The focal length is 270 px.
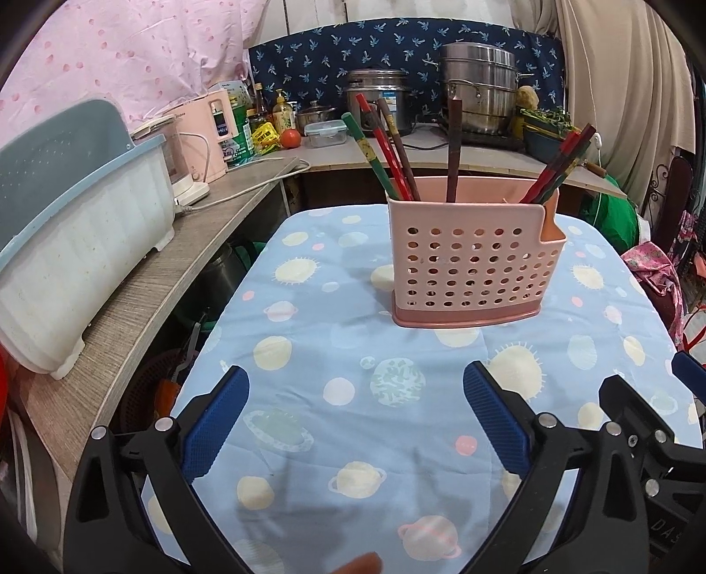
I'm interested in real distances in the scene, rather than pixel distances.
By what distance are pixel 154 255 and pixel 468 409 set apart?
0.48m

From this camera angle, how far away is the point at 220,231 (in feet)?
1.24

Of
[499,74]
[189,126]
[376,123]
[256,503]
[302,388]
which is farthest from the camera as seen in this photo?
[499,74]

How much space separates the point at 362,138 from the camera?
0.16 meters

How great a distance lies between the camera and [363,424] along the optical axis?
0.704 ft

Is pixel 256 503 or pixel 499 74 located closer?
pixel 256 503

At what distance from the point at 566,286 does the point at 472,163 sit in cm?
45.3

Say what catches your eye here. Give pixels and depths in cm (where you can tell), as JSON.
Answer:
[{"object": "blue-and-white dish rack", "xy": [75, 234]}, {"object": "rice cooker", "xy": [380, 102], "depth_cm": 20.5}, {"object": "pink kettle", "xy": [208, 133]}, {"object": "pink perforated utensil basket", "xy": [472, 261], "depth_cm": 22.7}, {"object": "blue planet-print tablecloth", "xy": [397, 389], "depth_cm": 23.7}, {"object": "wooden counter", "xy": [146, 292], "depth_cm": 28.6}]

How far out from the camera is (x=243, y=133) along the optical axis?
2.294 ft

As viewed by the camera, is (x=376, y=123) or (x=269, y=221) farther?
(x=269, y=221)

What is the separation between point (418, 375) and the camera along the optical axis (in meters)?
0.24

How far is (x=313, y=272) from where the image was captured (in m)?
0.38

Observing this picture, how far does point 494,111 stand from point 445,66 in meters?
0.22

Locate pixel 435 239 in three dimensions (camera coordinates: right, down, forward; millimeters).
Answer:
(68, -39, 216)

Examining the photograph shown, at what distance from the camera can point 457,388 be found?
0.23 meters

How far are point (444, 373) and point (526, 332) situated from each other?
0.11 m

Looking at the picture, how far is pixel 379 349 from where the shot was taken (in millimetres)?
272

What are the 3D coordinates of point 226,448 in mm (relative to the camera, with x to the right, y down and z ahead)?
(-119, 152, 201)
